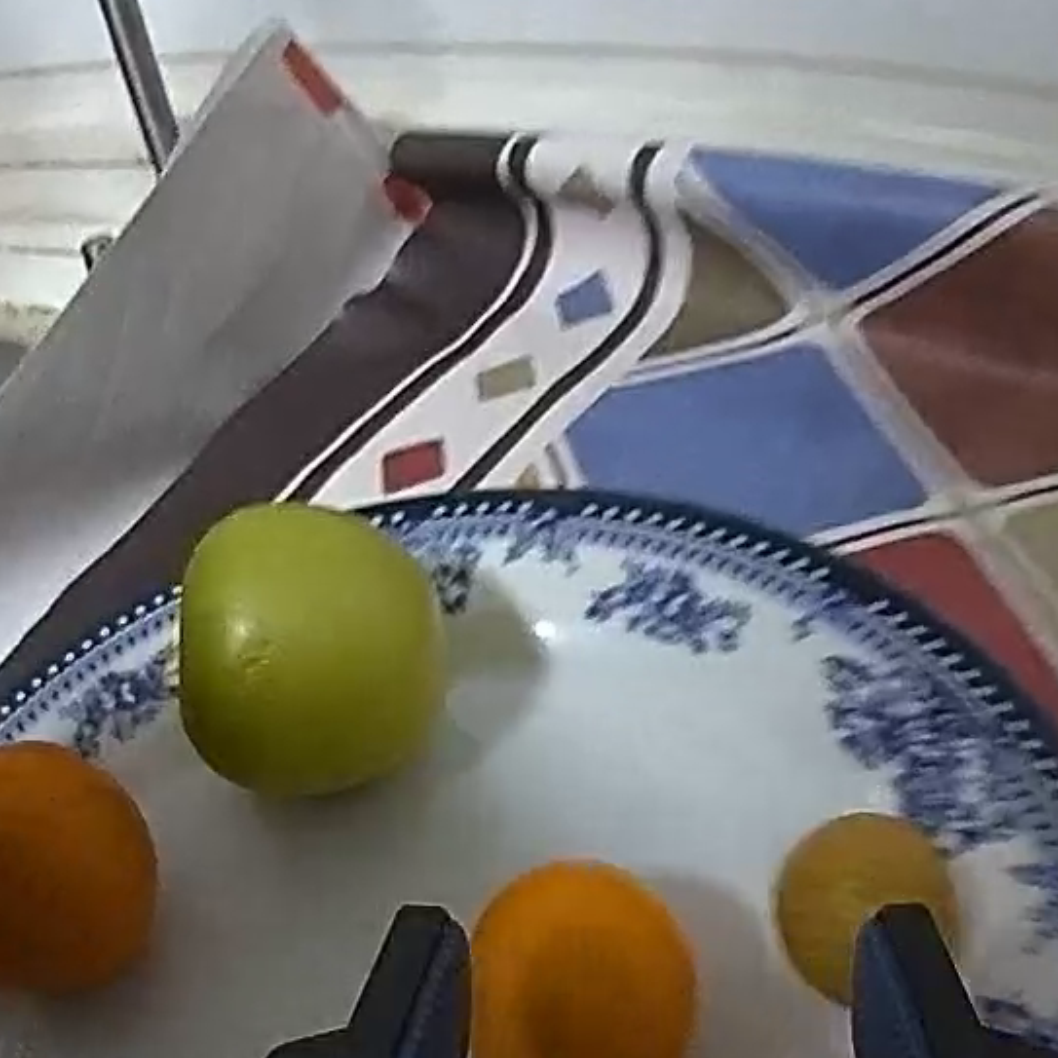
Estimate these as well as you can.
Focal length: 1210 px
1. Grasp planning: width of the green apple at <312, 649>? Reply in plain English.
Around 1.7 inches, I'd say.
2. Which sits closer to the camera, the green apple at <312, 649> or the orange at <583, 975>, in this frame? Reply in plain English.
The orange is closer.
